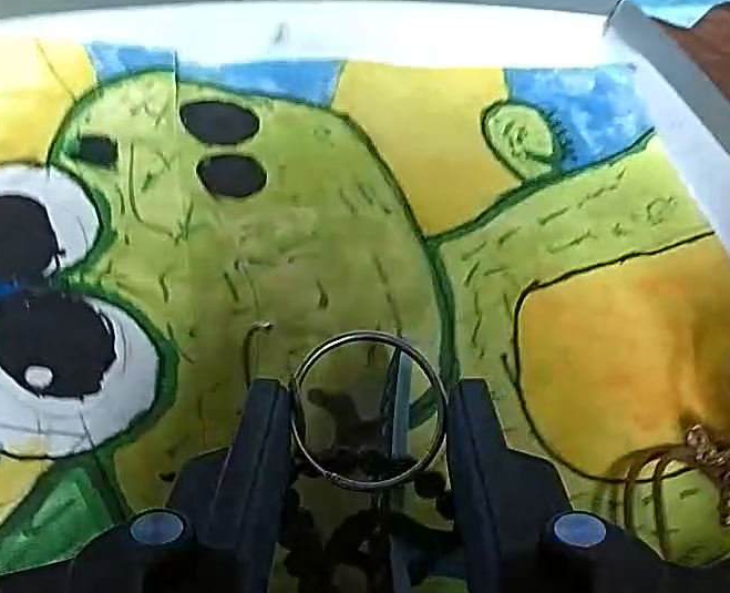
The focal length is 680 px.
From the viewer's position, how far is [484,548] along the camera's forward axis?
0.081 metres

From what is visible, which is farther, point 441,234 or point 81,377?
point 441,234

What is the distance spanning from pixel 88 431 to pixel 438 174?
5.12 inches

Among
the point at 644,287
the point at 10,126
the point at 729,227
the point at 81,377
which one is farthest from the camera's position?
the point at 729,227

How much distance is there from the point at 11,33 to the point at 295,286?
0.117 m

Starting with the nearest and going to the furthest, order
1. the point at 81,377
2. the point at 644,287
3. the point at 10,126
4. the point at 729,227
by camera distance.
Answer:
the point at 81,377, the point at 10,126, the point at 644,287, the point at 729,227

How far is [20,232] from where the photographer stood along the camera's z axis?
0.161 metres

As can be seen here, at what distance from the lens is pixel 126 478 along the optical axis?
136 mm

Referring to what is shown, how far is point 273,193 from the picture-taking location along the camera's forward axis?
0.190 metres

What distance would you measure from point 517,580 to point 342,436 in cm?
7.8

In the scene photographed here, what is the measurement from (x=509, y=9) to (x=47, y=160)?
17.9cm

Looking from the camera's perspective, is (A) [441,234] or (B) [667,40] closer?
(A) [441,234]

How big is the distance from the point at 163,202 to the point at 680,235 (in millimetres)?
178

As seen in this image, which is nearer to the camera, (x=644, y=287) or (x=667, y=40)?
(x=644, y=287)

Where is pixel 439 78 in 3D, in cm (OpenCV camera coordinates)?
(2.7, -7.9, 23.8)

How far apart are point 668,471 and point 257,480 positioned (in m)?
0.127

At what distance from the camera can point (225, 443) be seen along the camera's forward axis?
0.147 meters

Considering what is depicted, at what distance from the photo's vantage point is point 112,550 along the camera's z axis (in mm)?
76

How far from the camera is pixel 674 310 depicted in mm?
206

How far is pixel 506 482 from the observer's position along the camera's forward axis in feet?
0.300

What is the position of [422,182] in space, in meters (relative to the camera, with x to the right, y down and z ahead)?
(0.018, -0.035, 0.207)

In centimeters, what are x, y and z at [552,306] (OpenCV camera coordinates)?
(5.4, 0.3, 19.3)

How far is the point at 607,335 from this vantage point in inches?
7.59
